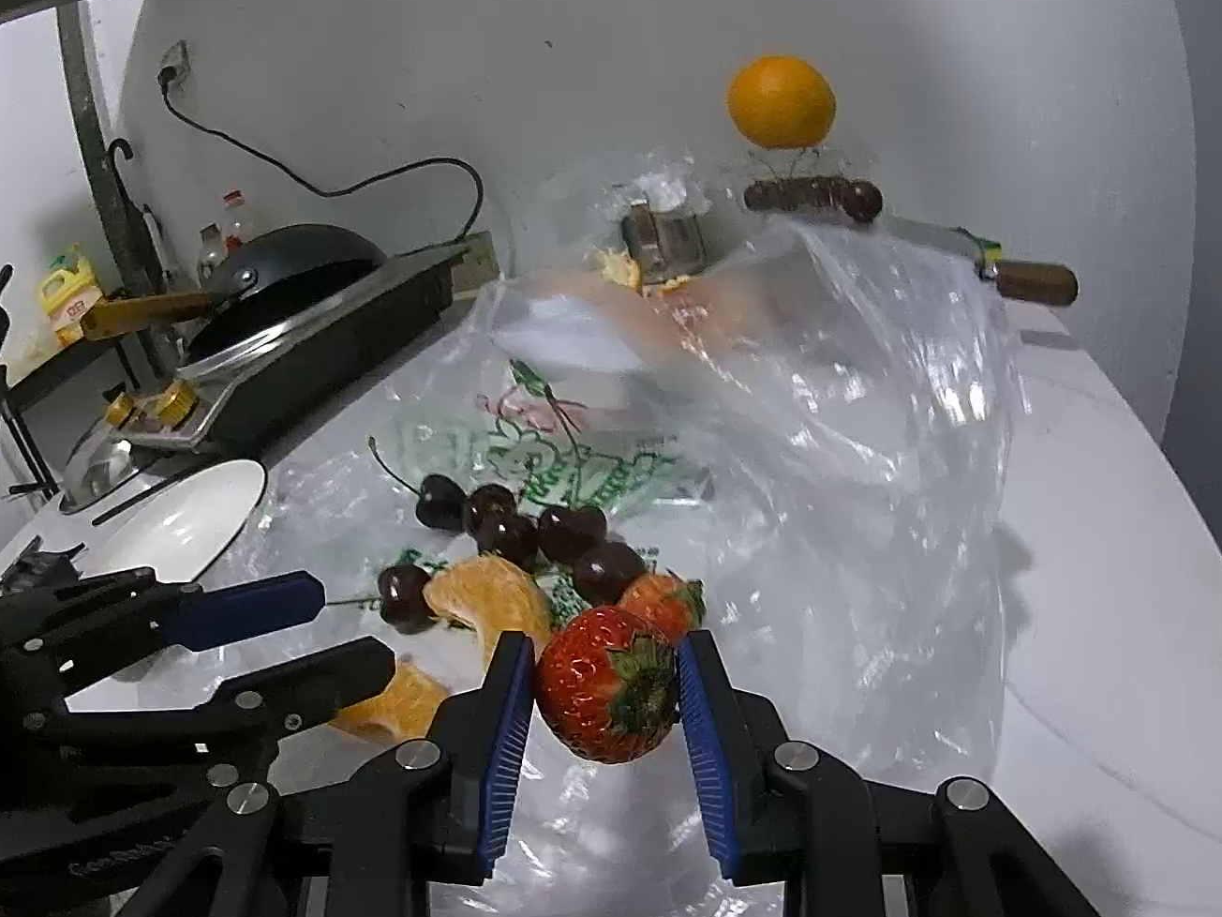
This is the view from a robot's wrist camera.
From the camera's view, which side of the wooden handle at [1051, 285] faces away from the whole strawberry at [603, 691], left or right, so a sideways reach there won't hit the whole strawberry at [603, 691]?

right

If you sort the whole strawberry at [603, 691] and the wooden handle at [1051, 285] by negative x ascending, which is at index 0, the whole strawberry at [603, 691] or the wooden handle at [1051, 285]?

the wooden handle

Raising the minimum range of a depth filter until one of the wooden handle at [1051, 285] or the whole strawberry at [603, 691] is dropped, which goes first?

the whole strawberry

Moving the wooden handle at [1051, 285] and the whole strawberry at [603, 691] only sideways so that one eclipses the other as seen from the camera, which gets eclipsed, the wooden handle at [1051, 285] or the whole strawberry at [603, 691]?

the wooden handle

